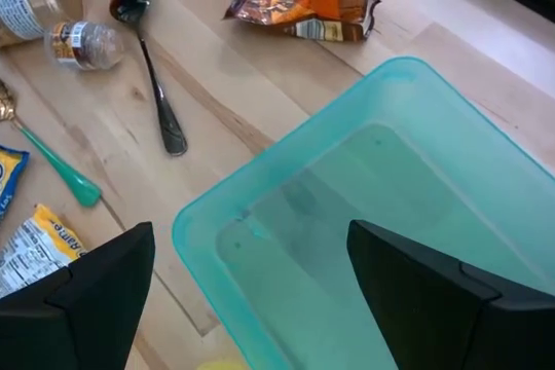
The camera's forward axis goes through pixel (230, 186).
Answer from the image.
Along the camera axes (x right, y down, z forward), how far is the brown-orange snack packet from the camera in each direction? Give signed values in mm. 73, -133, 272
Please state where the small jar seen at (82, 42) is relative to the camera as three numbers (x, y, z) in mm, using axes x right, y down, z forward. -126, -121, 286
